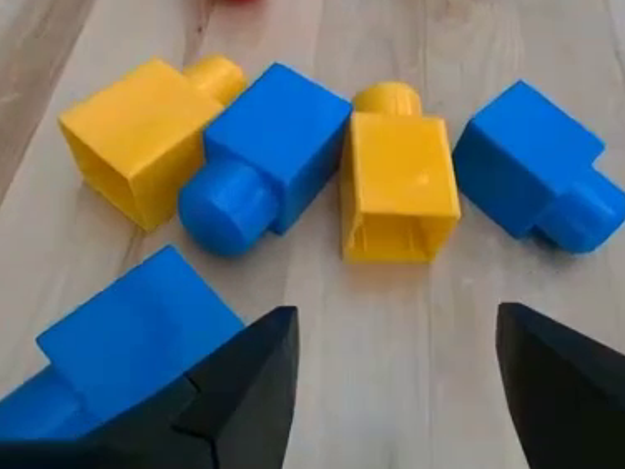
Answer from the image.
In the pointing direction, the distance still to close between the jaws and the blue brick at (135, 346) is 1.2 centimetres.
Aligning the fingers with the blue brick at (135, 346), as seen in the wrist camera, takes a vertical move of 1.3 centimetres down.
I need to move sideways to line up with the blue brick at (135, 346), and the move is 5.9 centimetres left.
